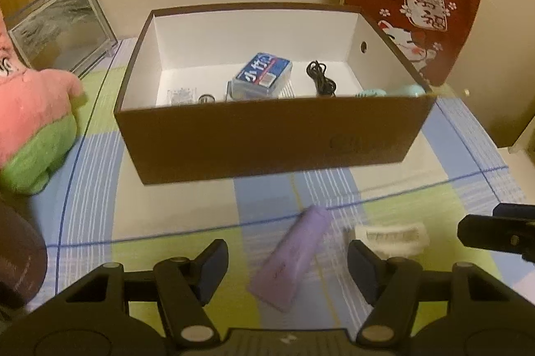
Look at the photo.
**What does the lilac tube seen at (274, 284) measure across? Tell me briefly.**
roughly 3.7cm

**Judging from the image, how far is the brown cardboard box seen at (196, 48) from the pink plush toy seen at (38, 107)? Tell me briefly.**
Estimated: 27.6cm.

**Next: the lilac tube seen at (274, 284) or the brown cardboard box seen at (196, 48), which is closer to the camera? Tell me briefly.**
Should be the lilac tube.

